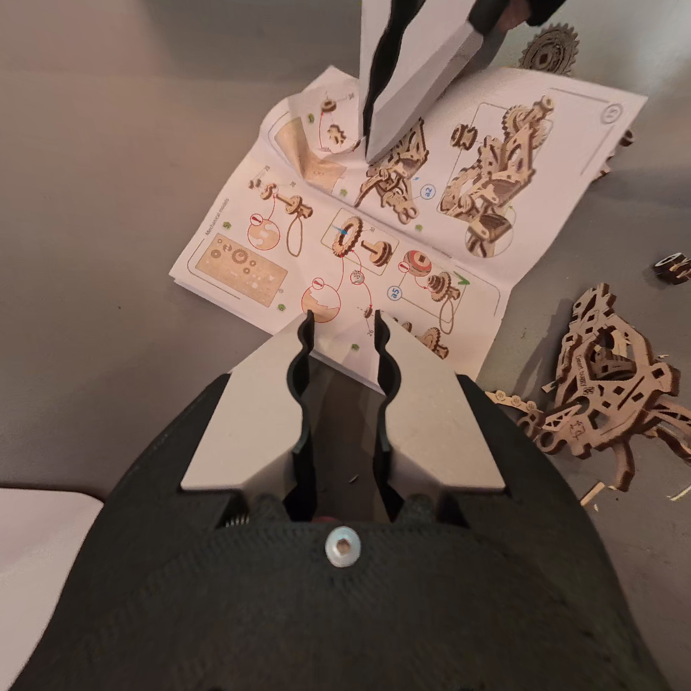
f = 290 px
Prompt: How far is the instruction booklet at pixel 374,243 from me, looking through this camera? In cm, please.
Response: 16.5 centimetres.

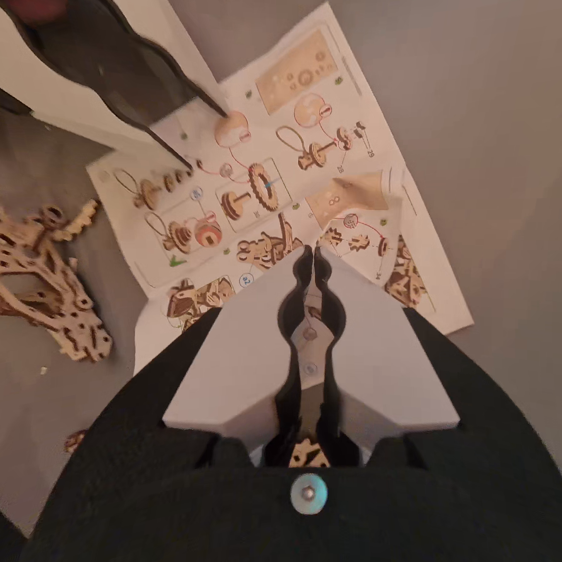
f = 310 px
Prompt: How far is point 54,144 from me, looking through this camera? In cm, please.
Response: 20.8 centimetres.

